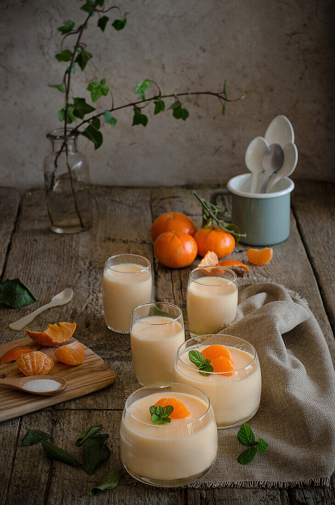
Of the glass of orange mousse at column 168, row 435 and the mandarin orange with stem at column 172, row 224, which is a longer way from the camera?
The mandarin orange with stem

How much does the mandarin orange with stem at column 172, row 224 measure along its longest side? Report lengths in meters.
0.059 meters

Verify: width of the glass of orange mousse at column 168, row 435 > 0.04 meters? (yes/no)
Yes

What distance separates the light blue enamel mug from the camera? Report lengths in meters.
0.997 meters

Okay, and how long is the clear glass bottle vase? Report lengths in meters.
0.153 meters

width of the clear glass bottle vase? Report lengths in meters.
0.064 meters

